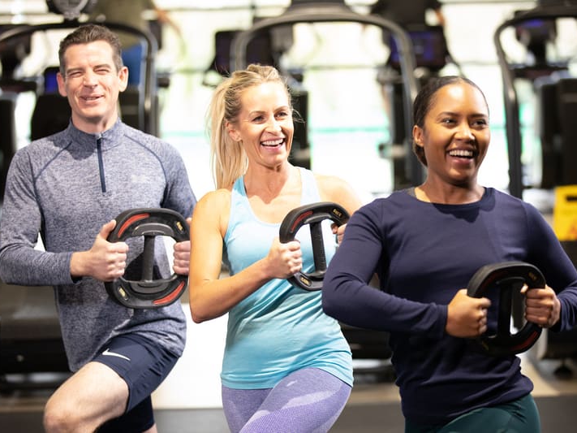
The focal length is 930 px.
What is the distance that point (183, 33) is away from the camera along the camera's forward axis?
1164 centimetres

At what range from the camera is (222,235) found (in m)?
2.38

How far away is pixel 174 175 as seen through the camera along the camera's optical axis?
2782 millimetres

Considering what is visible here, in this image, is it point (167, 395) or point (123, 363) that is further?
point (167, 395)

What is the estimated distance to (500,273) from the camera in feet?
5.91

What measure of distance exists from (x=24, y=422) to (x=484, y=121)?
2713 mm

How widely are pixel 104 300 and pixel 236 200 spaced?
1.69ft

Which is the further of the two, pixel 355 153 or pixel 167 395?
pixel 355 153

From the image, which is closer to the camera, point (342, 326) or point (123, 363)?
point (123, 363)

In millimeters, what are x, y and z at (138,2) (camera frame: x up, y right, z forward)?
(1403, -983, 6130)

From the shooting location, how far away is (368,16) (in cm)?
454

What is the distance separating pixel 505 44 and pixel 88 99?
9.63m

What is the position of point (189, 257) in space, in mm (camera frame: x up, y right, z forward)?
(-113, -271, 2562)

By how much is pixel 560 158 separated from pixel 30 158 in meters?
4.77

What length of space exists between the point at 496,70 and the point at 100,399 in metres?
10.1

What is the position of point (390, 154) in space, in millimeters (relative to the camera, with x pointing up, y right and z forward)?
(435, 721, 6573)

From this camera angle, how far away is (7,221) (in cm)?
262

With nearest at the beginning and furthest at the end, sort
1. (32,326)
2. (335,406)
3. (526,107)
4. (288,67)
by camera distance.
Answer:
1. (335,406)
2. (32,326)
3. (288,67)
4. (526,107)

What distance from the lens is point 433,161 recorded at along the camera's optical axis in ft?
6.57

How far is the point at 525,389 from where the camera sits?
196 cm

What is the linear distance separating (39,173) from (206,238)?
0.62 meters

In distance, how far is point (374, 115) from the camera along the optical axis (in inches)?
447

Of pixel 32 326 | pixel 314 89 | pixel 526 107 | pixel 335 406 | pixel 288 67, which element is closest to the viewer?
pixel 335 406
